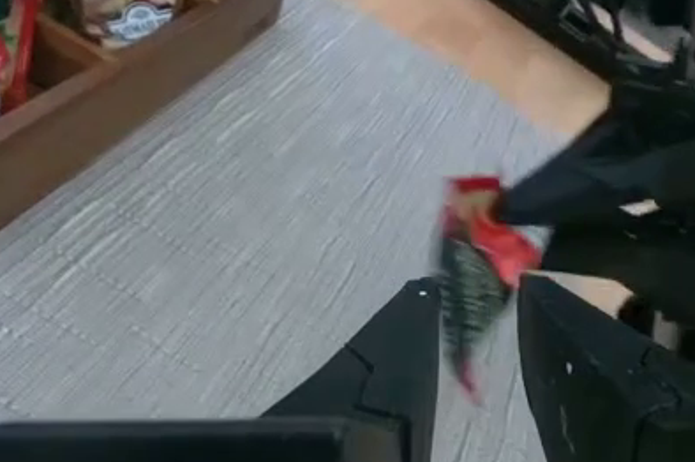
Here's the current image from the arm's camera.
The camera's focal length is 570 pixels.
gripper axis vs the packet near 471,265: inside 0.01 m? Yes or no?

No.

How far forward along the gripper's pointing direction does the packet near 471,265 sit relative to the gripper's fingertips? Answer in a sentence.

The gripper's remaining advance to be level with the packet near 471,265 is 0.054 m.

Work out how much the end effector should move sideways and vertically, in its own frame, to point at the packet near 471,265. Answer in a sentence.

In the tool frame, pointing the fingers straight at the packet near 471,265 calls for a shift of 0.005 m to the right and 0.023 m down.

